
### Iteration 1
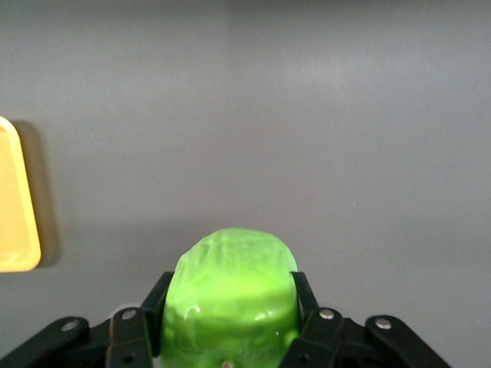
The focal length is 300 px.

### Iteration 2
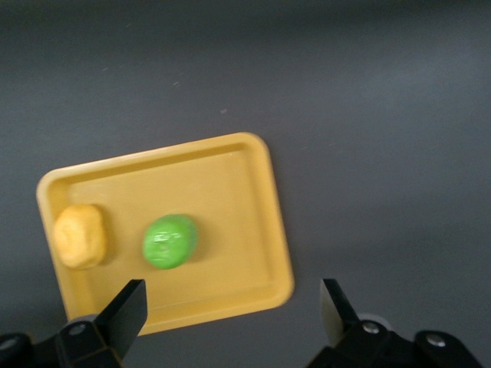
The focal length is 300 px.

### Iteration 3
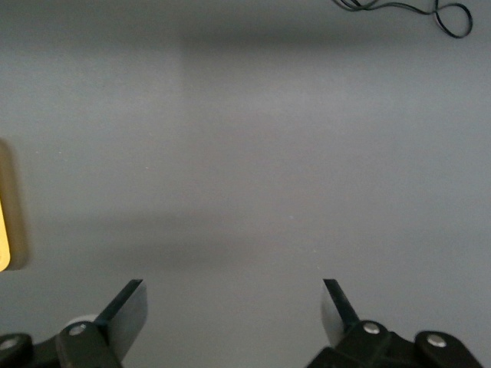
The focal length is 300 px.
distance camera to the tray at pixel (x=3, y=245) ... 56.2cm
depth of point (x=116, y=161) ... 55.9cm
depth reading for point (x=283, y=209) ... 58.4cm
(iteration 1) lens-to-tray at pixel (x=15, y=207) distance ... 51.8cm
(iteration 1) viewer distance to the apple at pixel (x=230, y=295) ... 13.7cm
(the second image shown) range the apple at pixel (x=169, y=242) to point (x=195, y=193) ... 9.8cm
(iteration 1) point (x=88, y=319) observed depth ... 56.0cm
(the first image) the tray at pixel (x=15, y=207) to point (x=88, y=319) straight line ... 24.5cm
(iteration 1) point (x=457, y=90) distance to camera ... 46.3cm
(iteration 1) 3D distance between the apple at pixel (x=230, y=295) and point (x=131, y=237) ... 43.9cm
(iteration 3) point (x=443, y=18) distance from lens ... 52.6cm
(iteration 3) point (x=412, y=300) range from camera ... 62.8cm
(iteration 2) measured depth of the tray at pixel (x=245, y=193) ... 44.9cm
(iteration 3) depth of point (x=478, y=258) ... 61.3cm
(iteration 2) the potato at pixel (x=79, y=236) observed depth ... 38.9cm
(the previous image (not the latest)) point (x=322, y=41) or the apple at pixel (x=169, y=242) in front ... the apple at pixel (x=169, y=242)
